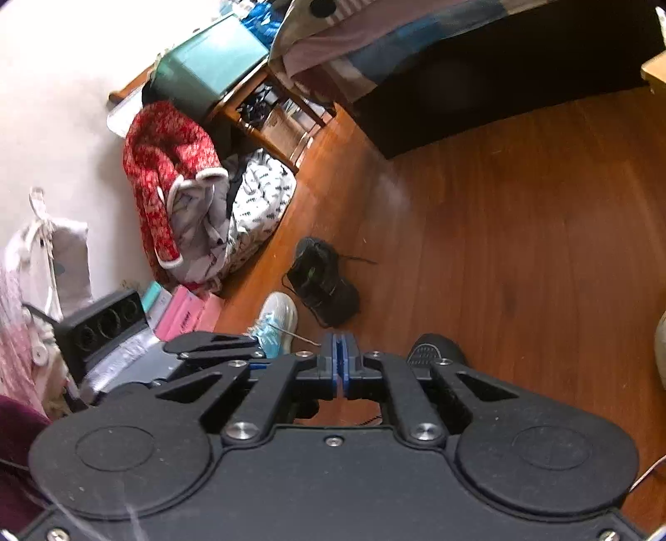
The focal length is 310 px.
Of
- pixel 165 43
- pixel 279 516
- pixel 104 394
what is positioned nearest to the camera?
pixel 279 516

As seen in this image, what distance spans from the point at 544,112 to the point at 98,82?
174.9 centimetres

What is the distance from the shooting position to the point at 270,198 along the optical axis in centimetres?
102.9

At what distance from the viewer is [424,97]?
0.609 m

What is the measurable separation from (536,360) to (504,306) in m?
0.098

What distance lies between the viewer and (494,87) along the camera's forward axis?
52.2 cm

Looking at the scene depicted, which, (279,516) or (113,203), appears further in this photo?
(113,203)

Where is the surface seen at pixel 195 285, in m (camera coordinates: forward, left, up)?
(1.075, 0.520, -0.062)

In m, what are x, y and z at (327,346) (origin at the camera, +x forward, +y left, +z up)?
(0.110, 0.003, -0.028)

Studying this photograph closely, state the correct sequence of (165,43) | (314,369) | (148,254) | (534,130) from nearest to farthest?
(314,369) < (534,130) < (148,254) < (165,43)

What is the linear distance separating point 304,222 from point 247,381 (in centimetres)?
88.2

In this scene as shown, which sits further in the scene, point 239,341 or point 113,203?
point 113,203

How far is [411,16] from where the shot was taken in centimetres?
45.9

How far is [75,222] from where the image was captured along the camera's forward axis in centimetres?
74.9

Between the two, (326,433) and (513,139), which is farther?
(513,139)

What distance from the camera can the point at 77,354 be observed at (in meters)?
0.158

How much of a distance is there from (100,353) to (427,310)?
45.2 centimetres

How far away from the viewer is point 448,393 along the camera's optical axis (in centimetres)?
7.2

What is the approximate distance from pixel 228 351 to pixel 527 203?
50.4 cm

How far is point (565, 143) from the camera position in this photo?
0.437 metres

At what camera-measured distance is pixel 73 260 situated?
2.487ft

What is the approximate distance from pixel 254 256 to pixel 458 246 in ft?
2.426

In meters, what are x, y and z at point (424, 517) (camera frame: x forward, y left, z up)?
(0.034, -0.014, -0.038)
